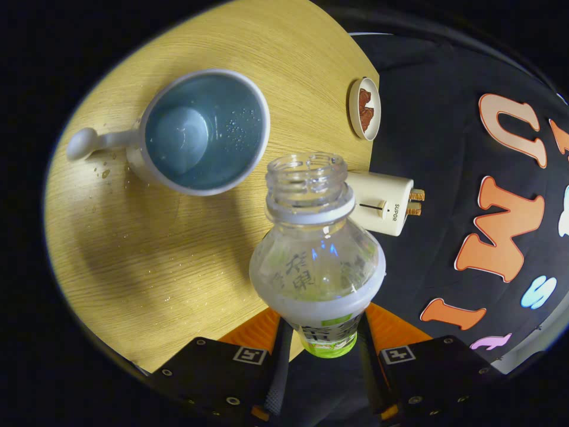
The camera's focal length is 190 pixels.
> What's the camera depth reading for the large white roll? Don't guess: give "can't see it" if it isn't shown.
can't see it
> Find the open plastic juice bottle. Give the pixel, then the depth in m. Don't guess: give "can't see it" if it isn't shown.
(316, 261), 0.073 meters
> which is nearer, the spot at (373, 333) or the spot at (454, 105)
The spot at (373, 333).
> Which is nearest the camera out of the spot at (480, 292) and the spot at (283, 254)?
The spot at (283, 254).
